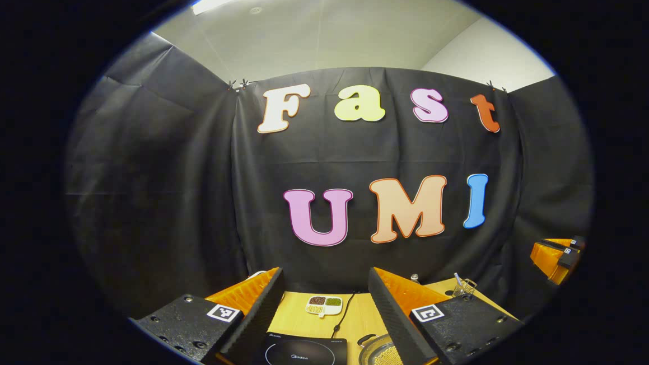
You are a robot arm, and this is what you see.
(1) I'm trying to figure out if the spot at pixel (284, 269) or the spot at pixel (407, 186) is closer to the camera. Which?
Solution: the spot at pixel (407, 186)
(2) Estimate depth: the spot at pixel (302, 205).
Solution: 30.3 in
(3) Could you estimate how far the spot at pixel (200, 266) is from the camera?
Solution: 21.4 in
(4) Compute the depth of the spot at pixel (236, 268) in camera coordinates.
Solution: 29.4 in
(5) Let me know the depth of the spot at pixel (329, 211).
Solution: 29.7 in
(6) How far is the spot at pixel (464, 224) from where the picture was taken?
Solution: 24.3 in
